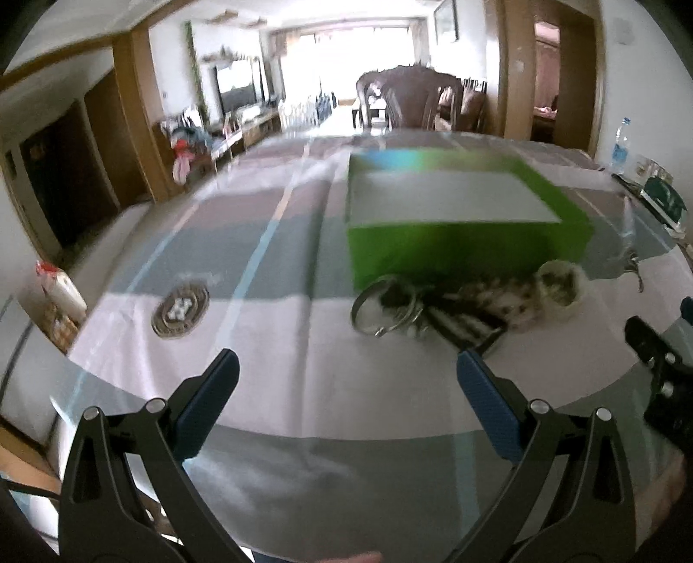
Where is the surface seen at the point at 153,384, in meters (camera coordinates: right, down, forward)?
(-0.188, 0.108, 0.192)

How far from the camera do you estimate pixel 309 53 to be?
415.0 cm

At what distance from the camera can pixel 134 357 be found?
0.214m

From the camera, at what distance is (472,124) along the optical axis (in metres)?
2.194

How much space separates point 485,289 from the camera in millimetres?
245

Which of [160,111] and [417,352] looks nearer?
[417,352]

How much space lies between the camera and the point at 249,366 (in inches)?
8.20

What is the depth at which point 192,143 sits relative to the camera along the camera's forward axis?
2345 mm

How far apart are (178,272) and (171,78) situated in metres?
3.732

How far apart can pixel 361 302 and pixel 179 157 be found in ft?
10.440

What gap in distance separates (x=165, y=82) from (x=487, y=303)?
154.23 inches

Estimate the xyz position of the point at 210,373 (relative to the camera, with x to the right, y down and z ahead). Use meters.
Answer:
(-0.050, 0.036, 0.084)

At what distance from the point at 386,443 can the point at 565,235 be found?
25.7 cm

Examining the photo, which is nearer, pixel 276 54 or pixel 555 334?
pixel 555 334

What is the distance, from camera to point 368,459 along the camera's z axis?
0.147 metres

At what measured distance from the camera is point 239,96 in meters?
3.649

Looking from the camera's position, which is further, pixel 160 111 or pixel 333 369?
pixel 160 111

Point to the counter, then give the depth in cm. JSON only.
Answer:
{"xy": [302, 377], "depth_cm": 19.9}
